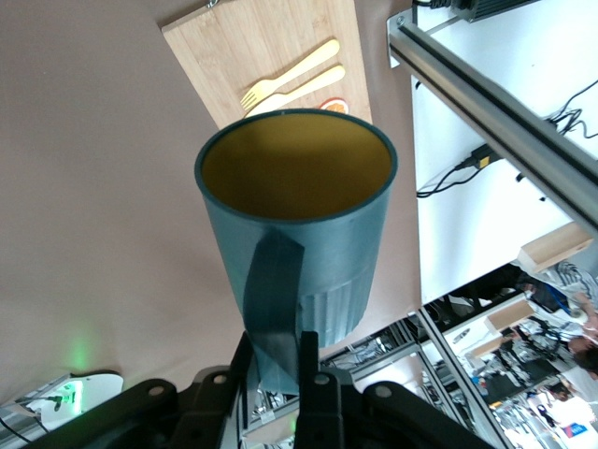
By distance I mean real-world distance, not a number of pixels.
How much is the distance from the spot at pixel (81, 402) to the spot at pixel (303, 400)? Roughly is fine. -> 1057 mm
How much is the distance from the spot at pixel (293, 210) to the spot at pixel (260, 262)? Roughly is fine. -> 87 mm
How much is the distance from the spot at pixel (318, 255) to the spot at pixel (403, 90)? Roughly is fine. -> 583 mm
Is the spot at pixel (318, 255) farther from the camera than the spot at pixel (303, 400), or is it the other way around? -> the spot at pixel (318, 255)
